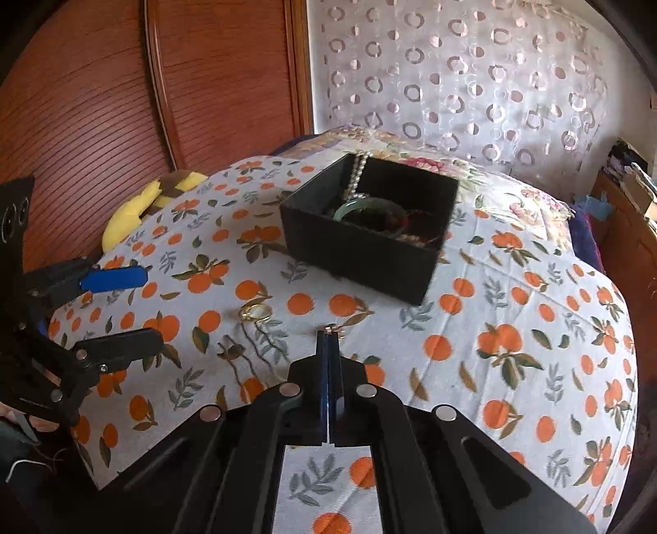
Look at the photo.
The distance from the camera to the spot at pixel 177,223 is 11 in.
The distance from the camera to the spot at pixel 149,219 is 12 in.
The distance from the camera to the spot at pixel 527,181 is 55 in.
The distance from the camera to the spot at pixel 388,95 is 62 in.
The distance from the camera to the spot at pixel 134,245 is 11 in.
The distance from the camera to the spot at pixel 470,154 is 62 in.
